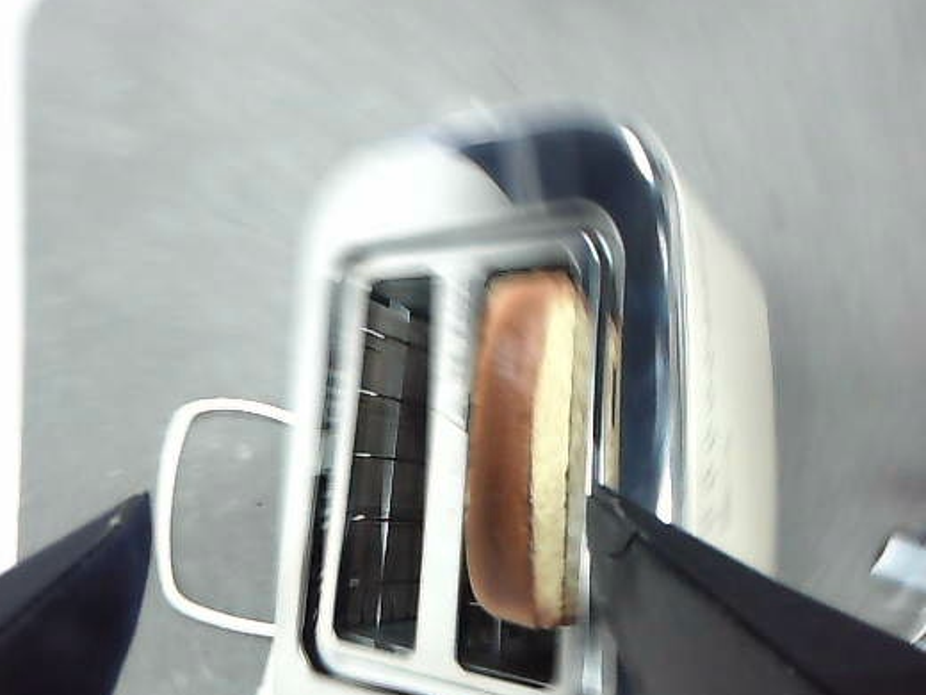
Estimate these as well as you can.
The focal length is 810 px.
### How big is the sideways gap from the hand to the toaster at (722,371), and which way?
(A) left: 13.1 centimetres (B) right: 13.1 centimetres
(B)

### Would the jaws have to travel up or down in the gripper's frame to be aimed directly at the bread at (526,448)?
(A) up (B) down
(B)

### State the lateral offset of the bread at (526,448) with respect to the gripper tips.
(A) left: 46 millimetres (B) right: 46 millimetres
(B)

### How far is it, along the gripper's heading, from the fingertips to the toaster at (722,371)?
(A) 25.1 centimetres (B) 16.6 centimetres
(B)

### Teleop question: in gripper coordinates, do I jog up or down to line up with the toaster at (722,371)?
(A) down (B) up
(A)

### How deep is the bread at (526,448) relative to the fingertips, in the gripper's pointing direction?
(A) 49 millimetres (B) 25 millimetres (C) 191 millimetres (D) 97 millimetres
(D)

